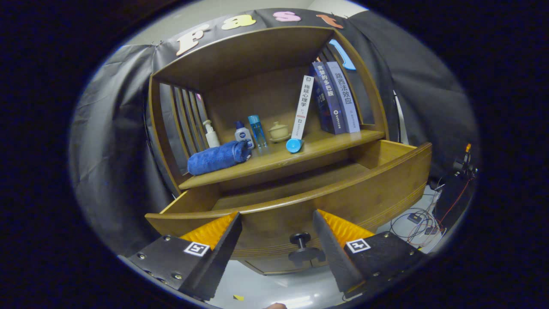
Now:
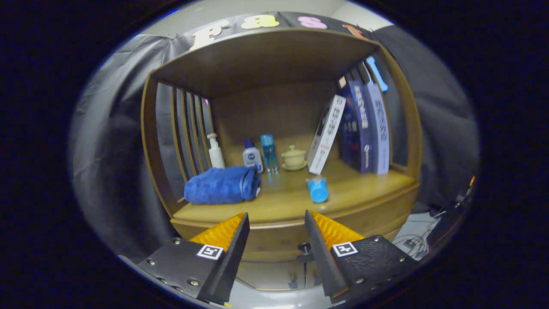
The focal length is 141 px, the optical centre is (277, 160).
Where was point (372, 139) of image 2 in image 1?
[339, 104]
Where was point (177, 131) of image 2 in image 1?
[178, 119]
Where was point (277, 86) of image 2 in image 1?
[258, 76]
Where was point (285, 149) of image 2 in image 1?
[271, 126]
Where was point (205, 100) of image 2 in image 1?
[197, 95]
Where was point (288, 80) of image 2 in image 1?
[266, 69]
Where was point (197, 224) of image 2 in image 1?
[199, 185]
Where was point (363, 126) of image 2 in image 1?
[329, 94]
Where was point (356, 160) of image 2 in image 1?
[330, 124]
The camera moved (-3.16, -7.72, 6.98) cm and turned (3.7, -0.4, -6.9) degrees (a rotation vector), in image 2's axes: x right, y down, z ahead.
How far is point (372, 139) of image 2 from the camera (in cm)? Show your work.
Same point in image 1: (339, 104)
Lens distortion: too large to triangulate
Estimated depth ≈ 28.5 cm
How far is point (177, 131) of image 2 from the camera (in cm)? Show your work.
Same point in image 1: (178, 119)
Lens distortion: too large to triangulate
Estimated depth ≈ 29.6 cm
